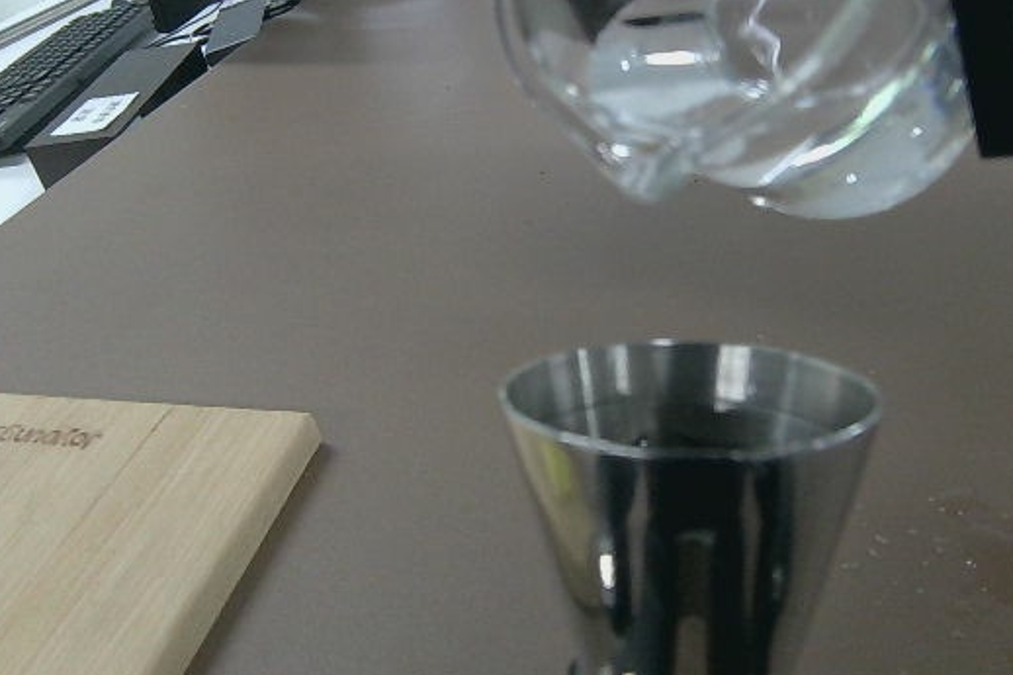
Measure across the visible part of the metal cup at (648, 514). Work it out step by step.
Real size: about 3.6 cm
Edges: (540, 514), (845, 514)
Apparent size = 845 - 540 = 305 px
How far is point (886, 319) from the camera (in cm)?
40.2
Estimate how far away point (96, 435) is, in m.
0.37
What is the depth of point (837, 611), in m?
0.28
